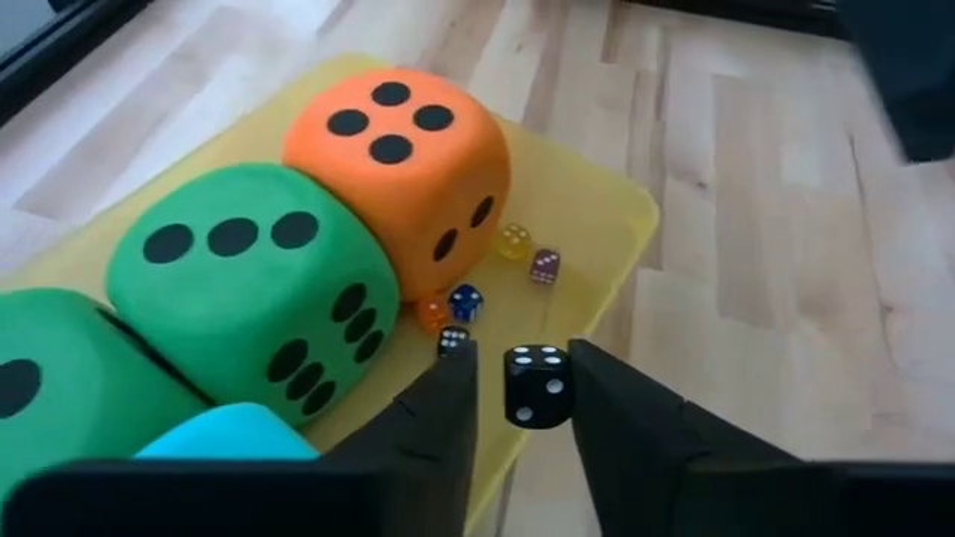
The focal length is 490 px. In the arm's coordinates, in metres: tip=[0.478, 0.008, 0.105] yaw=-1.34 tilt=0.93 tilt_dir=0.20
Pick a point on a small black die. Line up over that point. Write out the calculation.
Small black die: pixel (533, 384)
Spot straight below the gripper: (526, 356)
Gap right in the picture ≈ 0.001 m
Gap up in the picture ≈ -0.008 m
Picture right, in the arm's axes = (cos(yaw), sin(yaw)) = (cos(-1.34), sin(-1.34)) = (0.229, -0.973)
Picture up, in the arm's axes = (-sin(yaw), cos(yaw)) = (0.973, 0.229)
Move = gap right × picture right + gap up × picture up = 0.001 × (0.229, -0.973) + (-0.008) × (0.973, 0.229) = (-0.008, -0.003) m
Goal = tip + move = (0.478, 0.008) + (-0.008, -0.003) = (0.470, 0.005) m
Length of the move = √((-0.008)² + (-0.003)²) = 0.009 m
Lined up to begin with (within 0.02 m)? 0.009 < 0.02, so yes
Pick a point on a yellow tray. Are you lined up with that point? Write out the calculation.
Yellow tray: pixel (599, 209)
Spot straight below the gripper: (526, 356)
Gap right in the picture ≈ 0.049 m
Gap up in the picture ≈ 0.109 m
Picture right, in the arm's axes = (cos(yaw), sin(yaw)) = (cos(-1.34), sin(-1.34)) = (0.229, -0.973)
Picture up, in the arm's axes = (-sin(yaw), cos(yaw)) = (0.973, 0.229)
Move = gap right × picture right + gap up × picture up = 0.049 × (0.229, -0.973) + 0.109 × (0.973, 0.229) = (0.117, -0.023) m
Goal = tip + move = (0.478, 0.008) + (0.117, -0.023) = (0.595, -0.015) m
Length of the move = √(0.117² + (-0.023)²) = 0.119 m
Lined up (within 0.02 m)? 0.119 ≥ 0.02, so no
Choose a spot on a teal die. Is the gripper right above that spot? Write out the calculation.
Teal die: pixel (224, 437)
Spot straight below the gripper: (526, 356)
Gap right in the picture ≈ -0.076 m
Gap up in the picture ≈ -0.011 m
Picture right, in the arm's axes = (cos(yaw), sin(yaw)) = (cos(-1.34), sin(-1.34)) = (0.229, -0.973)
Picture up, in the arm's axes = (-sin(yaw), cos(yaw)) = (0.973, 0.229)
Move = gap right × picture right + gap up × picture up = -0.076 × (0.229, -0.973) + (-0.011) × (0.973, 0.229) = (-0.028, 0.071) m
Goal = tip + move = (0.478, 0.008) + (-0.028, 0.071) = (0.450, 0.079) m
Length of the move = √((-0.028)² + 0.071²) = 0.076 m
Lined up (within 0.02 m)? 0.076 ≥ 0.02, so no
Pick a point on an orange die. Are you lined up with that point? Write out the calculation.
Orange die: pixel (397, 149)
Spot straight below the gripper: (526, 356)
Gap right in the picture ≈ -0.043 m
Gap up in the picture ≈ 0.102 m
Picture right, in the arm's axes = (cos(yaw), sin(yaw)) = (cos(-1.34), sin(-1.34)) = (0.229, -0.973)
Picture up, in the arm's axes = (-sin(yaw), cos(yaw)) = (0.973, 0.229)
Move = gap right × picture right + gap up × picture up = -0.043 × (0.229, -0.973) + 0.102 × (0.973, 0.229) = (0.089, 0.065) m
Goal = tip + move = (0.478, 0.008) + (0.089, 0.065) = (0.567, 0.073) m
Length of the move = √(0.089² + 0.065²) = 0.110 m
Lined up (within 0.02 m)? 0.110 ≥ 0.02, so no
